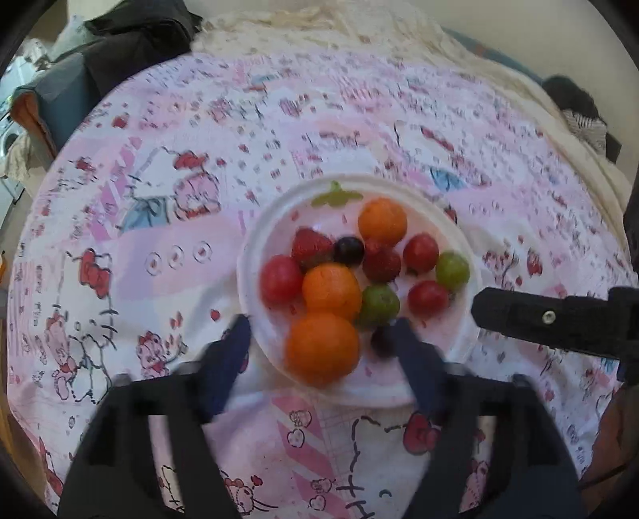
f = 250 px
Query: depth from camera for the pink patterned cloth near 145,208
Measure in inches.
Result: Somewhere near 6.9 in.
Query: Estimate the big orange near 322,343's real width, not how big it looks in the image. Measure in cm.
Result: I'd estimate 4.0 cm.
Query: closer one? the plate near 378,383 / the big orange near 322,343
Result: The big orange.
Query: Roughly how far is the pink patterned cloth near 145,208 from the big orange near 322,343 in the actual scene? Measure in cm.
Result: About 18.9 cm.
